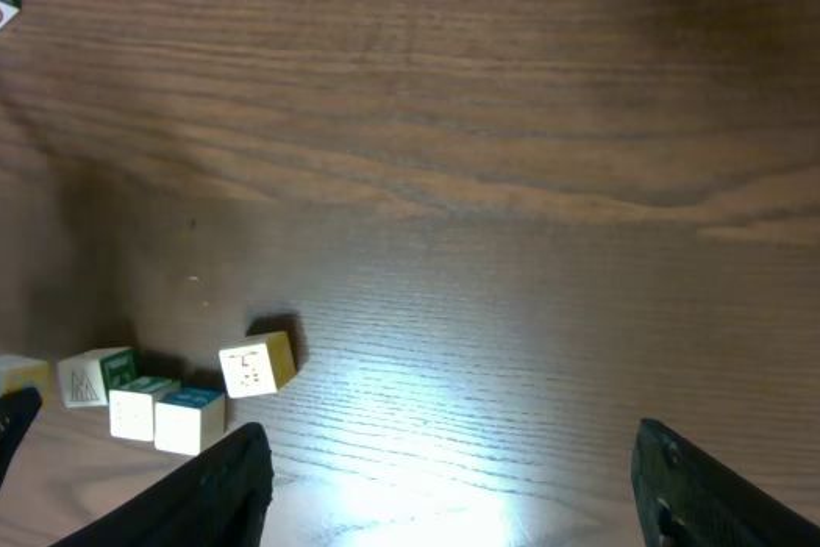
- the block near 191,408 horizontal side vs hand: left
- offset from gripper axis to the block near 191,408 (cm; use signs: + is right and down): -15.2, 12.6
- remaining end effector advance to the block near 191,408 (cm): 17.1
